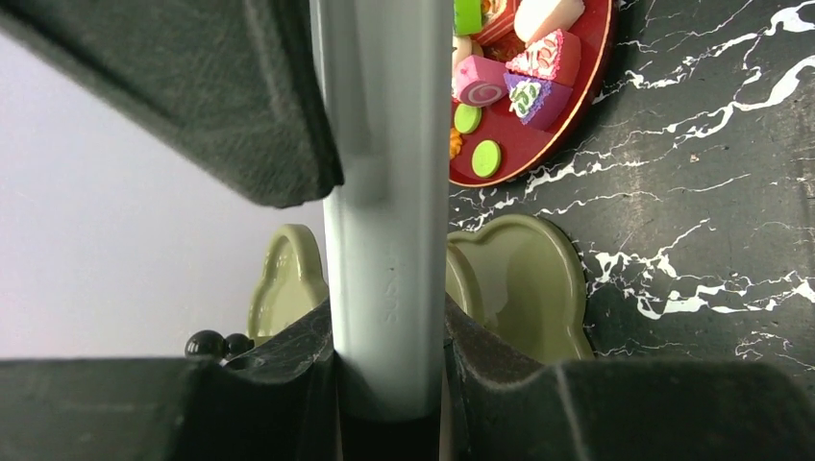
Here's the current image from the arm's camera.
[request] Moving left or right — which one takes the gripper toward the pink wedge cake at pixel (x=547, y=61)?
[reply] right
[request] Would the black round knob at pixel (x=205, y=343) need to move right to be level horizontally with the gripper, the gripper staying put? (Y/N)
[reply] Y
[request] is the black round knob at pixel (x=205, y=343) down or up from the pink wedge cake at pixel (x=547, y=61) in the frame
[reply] down
